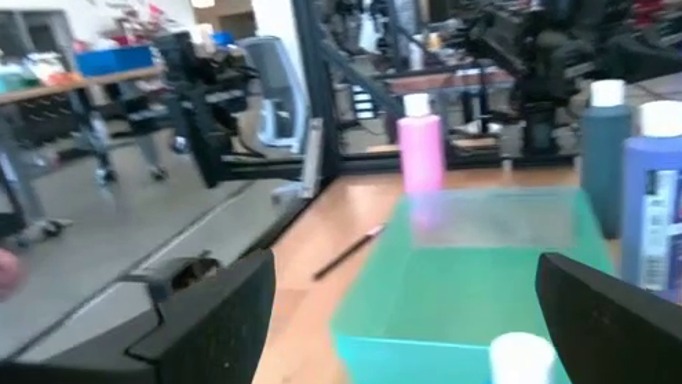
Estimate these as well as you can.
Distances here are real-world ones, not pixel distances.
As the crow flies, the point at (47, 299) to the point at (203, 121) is 213.1cm.
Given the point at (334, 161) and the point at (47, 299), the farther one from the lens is the point at (47, 299).
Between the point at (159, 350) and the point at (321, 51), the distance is 74.3cm.
